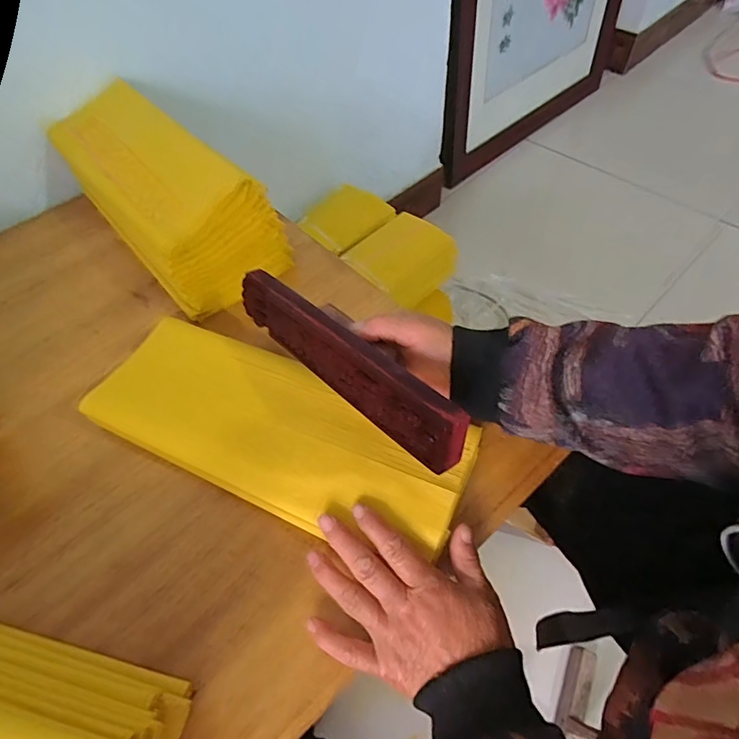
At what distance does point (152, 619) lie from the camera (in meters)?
0.346

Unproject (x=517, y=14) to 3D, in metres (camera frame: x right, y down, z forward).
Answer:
(0.340, -0.820, 1.109)

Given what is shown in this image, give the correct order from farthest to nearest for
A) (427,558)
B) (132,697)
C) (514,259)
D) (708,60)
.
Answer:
(708,60)
(514,259)
(427,558)
(132,697)

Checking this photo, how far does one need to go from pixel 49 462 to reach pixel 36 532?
6.3cm

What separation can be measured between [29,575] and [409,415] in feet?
1.046

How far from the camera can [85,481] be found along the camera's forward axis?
1.353 feet

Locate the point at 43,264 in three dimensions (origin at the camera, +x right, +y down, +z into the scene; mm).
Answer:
(-378, -122, 557)

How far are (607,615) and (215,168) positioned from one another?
553 millimetres

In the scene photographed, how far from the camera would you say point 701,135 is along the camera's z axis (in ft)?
4.647

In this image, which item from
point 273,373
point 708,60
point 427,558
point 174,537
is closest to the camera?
point 427,558

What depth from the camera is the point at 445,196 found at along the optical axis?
1333 mm

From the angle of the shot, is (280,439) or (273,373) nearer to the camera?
(280,439)

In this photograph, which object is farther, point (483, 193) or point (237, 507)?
point (483, 193)

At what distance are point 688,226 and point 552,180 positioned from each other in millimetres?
356

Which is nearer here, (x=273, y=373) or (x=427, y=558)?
(x=427, y=558)

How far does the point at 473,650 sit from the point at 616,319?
1035mm

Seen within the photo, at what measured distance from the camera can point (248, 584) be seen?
35.9 centimetres

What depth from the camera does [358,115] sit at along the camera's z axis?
1.091 meters

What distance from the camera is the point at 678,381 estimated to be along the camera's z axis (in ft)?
0.947

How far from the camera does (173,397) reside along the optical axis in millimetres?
410

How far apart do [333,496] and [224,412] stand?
118 mm

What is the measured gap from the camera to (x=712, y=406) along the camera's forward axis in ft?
0.909

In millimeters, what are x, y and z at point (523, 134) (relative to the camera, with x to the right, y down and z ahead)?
(451, -690, 1412)
